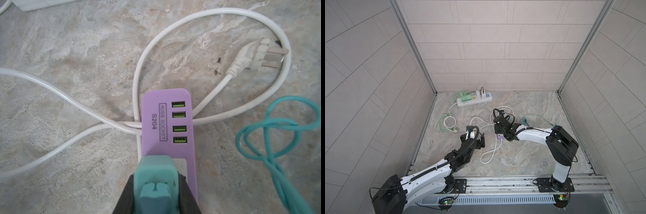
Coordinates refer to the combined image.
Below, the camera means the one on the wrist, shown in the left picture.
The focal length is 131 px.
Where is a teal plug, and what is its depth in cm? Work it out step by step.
Location: (153, 167)
Edges: (133, 185), (179, 185)
Span in pixels = 179 − 133 = 46 px
Physical span ≈ 2.7 cm
Distance = focal length × physical span ÷ span in pixels = 131 × 2.7 ÷ 46 = 7.7 cm
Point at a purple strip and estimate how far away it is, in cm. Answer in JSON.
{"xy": [166, 114], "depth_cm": 12.6}
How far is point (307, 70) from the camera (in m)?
0.161
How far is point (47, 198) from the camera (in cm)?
16.6
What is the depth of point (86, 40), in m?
0.226
